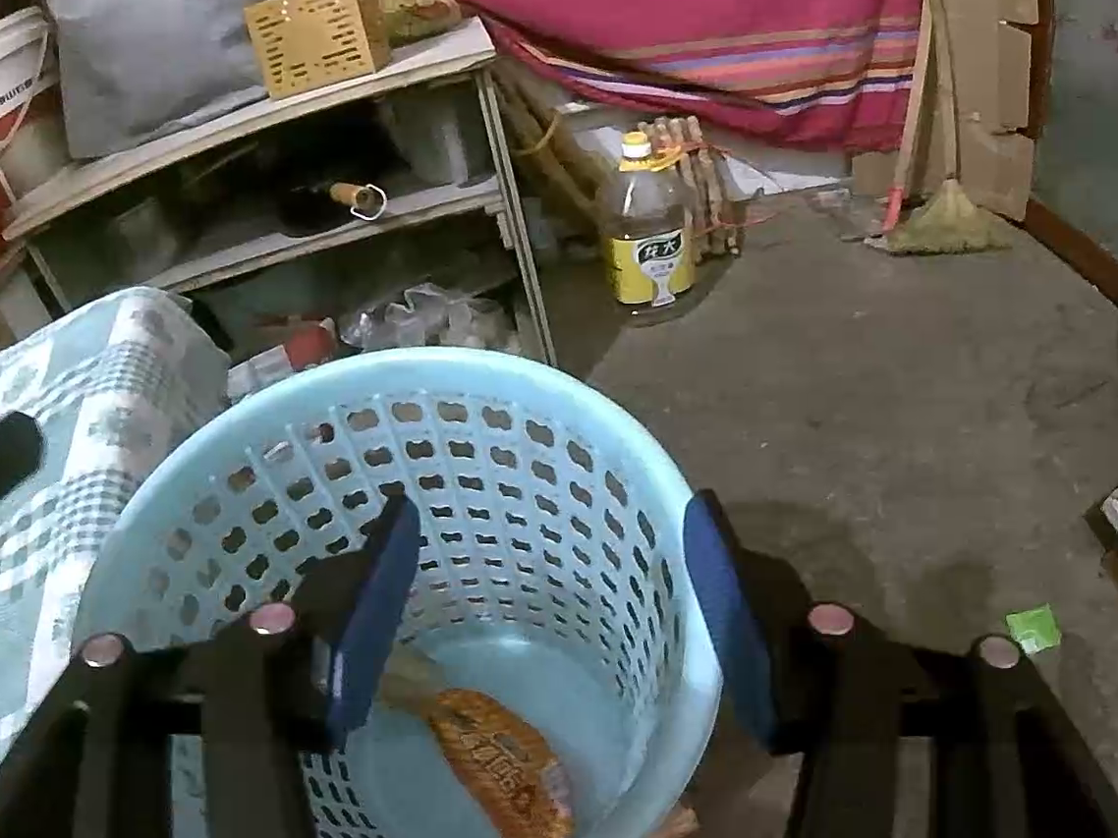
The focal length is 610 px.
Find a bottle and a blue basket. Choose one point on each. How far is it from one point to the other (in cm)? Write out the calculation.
Bottle: at (642, 210), depth ~ 99.5 cm
Blue basket: at (554, 600), depth ~ 34.4 cm
Gap across the image ~ 40.9 cm
Depth gap = 99.5 - 34.4 = 65.1 cm
Total distance = sqrt(gap across the image**2 + depth gap**2) = sqrt(40.9**2 + 65.1**2) = 76.9 cm
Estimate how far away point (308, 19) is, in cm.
61.3
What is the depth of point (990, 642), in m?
0.061
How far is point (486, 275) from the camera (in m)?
1.022
